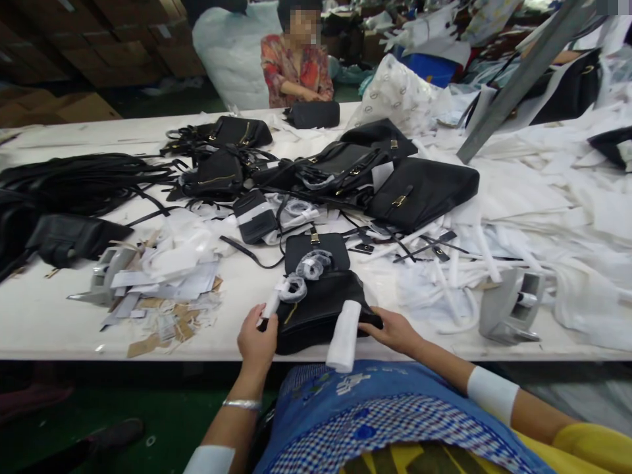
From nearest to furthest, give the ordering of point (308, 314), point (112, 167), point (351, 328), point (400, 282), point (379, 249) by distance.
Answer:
point (351, 328)
point (308, 314)
point (400, 282)
point (379, 249)
point (112, 167)

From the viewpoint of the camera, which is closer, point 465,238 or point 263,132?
point 465,238

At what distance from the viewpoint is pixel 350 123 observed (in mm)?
916

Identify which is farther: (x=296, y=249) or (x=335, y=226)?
(x=335, y=226)

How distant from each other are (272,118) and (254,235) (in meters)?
1.010

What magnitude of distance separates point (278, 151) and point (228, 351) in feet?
3.399

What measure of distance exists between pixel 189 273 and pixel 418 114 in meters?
1.186

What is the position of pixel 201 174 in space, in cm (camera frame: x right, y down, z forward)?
(-47.4, -34.3, 86.4)

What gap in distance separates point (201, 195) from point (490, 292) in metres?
1.055

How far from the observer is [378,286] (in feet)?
1.894

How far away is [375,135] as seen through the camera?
82.7 centimetres

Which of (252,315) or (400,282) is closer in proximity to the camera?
(252,315)

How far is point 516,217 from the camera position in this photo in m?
0.583

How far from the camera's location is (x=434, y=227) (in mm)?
614

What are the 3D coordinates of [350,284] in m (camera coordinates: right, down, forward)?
(0.082, 0.151, 0.484)

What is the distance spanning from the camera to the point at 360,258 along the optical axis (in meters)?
0.628

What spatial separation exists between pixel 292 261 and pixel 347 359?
0.383 metres

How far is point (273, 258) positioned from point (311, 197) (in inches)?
11.66

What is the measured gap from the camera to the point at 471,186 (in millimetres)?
558

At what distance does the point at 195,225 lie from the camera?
709 millimetres

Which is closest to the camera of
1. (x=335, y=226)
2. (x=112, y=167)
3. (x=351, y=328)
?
(x=351, y=328)

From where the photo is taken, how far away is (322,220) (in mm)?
751

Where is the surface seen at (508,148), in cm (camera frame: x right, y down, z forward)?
(76.4, -46.4, 78.5)
